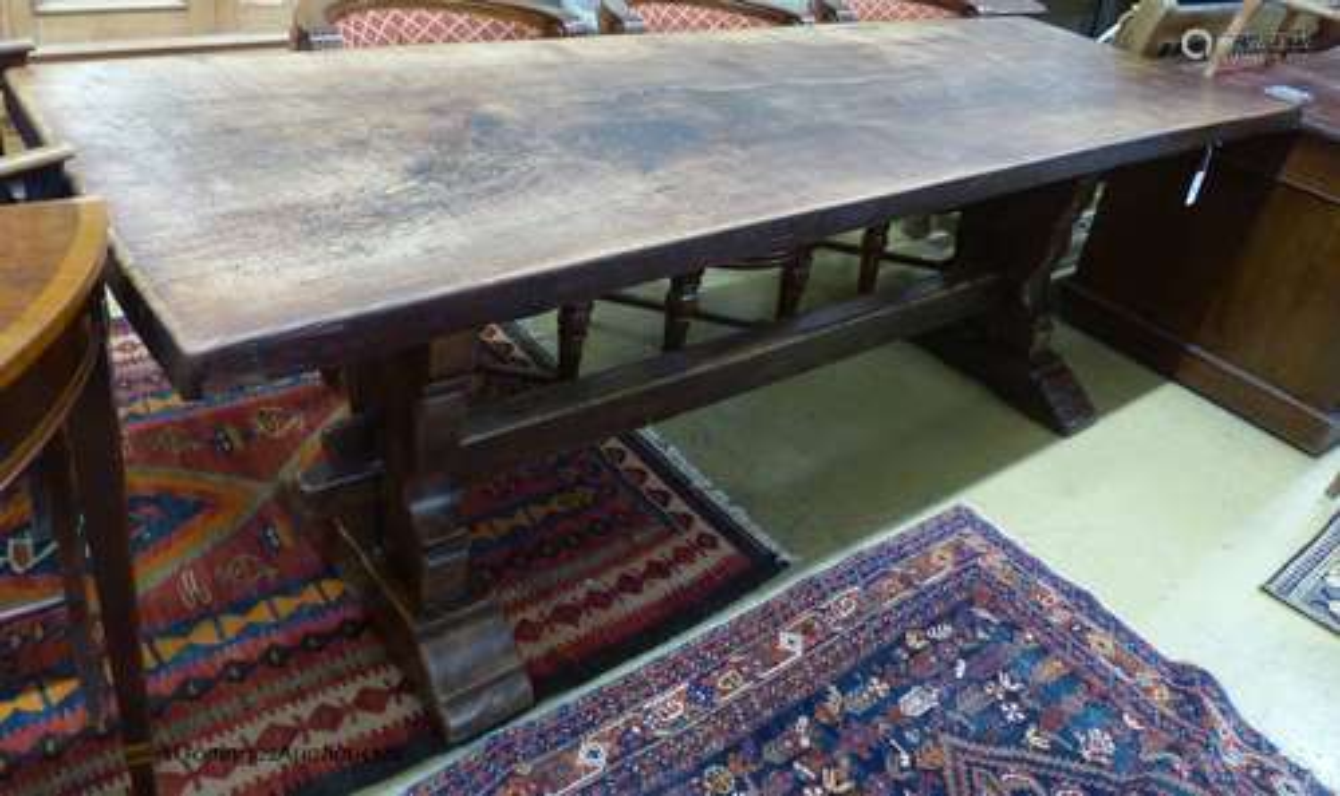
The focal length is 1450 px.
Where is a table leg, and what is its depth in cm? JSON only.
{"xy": [419, 537], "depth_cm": 253.9}
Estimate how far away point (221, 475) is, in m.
3.06
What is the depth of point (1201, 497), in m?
3.45
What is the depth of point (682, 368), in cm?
289.0
